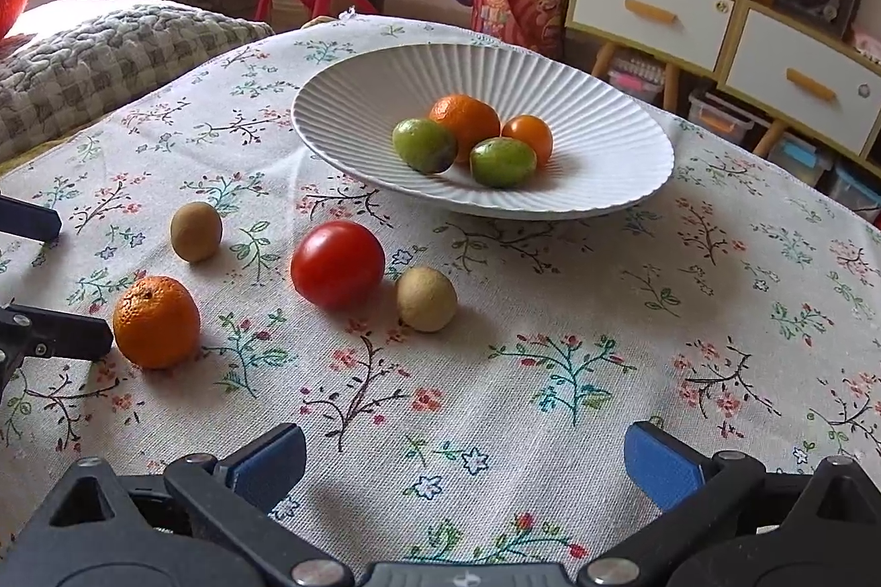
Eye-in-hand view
To grasp the red tomato at x=340, y=261, what opening width is needed, in meters? Answer in JSON.
=> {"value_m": 0.035}
How far from the camera would you say the white ribbed plate is, in meters? Answer in JSON.
=> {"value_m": 0.264}
Between the orange at x=157, y=318 and the red tomato at x=340, y=261, which is at greater depth? Answer in JSON.
=> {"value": "red tomato"}
